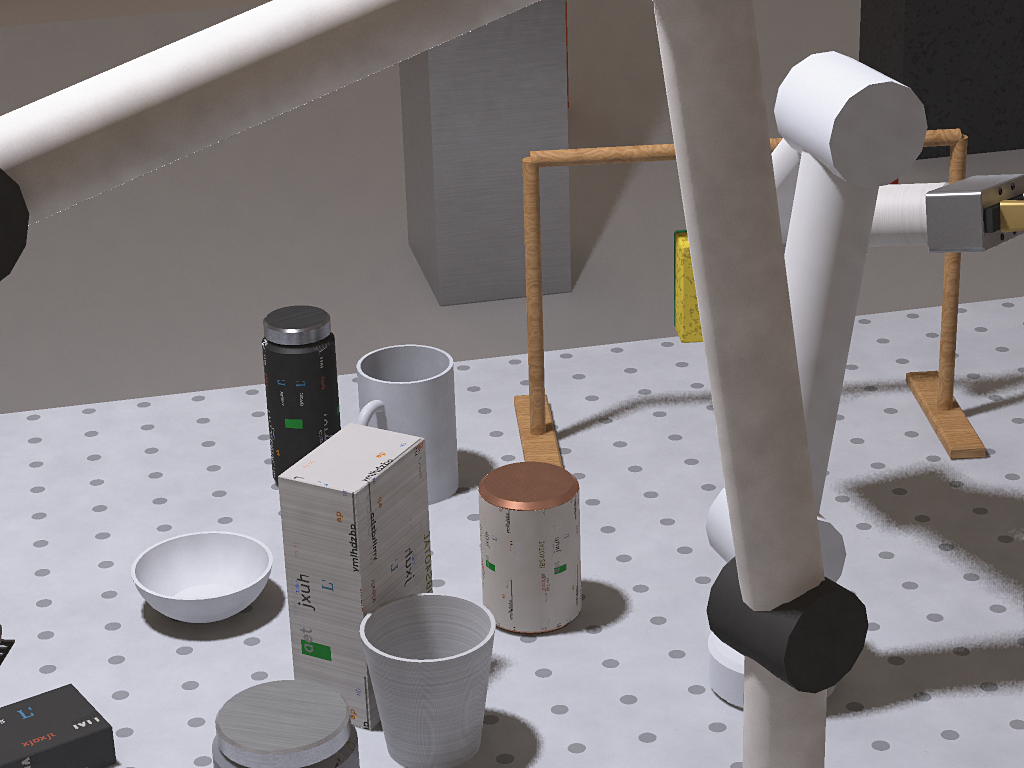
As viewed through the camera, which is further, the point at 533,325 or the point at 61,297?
the point at 61,297

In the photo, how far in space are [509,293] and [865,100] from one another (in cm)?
267.8

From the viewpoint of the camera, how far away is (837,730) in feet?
5.01

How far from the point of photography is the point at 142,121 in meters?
1.02

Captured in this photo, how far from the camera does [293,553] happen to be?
4.969 feet

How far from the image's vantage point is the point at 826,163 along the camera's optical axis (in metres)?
1.41

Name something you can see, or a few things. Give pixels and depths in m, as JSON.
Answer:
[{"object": "box", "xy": [352, 551], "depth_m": 1.489}, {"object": "jar", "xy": [299, 383], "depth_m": 1.831}]

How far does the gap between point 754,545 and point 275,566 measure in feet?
1.88

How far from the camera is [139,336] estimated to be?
3957mm

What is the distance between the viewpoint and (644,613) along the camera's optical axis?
1.68 metres

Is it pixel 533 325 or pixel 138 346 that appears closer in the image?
pixel 533 325

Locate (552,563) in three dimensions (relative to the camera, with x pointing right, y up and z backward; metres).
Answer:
(0.029, -0.131, -1.630)

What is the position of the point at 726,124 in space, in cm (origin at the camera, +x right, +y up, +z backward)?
(11.1, 13.4, -115.8)

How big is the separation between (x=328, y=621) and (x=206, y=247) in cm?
290.0

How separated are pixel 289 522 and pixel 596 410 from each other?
55.5 centimetres

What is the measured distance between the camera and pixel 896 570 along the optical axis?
5.665ft

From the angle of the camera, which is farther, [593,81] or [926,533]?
[593,81]

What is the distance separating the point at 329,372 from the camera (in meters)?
1.84
